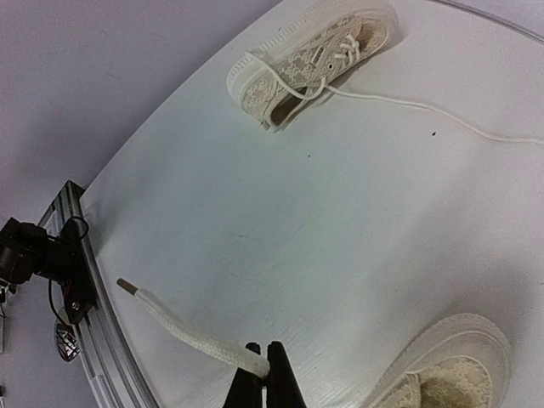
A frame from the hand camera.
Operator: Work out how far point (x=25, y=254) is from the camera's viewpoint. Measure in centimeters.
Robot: 30.6 cm.
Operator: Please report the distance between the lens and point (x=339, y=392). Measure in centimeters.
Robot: 21.2 cm.
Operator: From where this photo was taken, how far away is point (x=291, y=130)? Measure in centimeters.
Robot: 35.6 cm.
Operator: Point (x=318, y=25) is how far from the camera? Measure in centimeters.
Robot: 29.4 cm.
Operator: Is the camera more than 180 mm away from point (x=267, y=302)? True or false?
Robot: True.
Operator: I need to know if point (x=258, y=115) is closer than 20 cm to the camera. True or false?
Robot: False.
